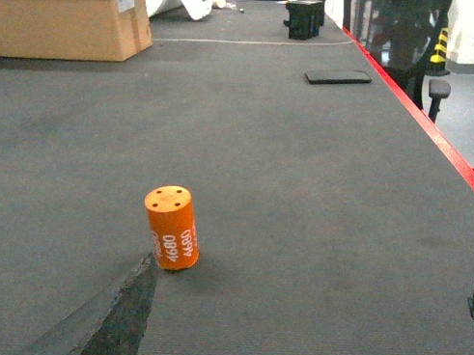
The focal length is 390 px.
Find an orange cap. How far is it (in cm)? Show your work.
Position in the image: (172, 228)
Edges: (165, 186), (178, 270)
Apparent size = √((178 - 165)² + (270 - 186)²) = 85 px
Real size ≈ 8.8 cm
Depth = focal length · real size / apparent size = 390 · 8.8 / 85 = 40.4 cm
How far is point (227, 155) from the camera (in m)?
0.646
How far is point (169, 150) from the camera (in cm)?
65.7
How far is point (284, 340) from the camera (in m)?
0.340
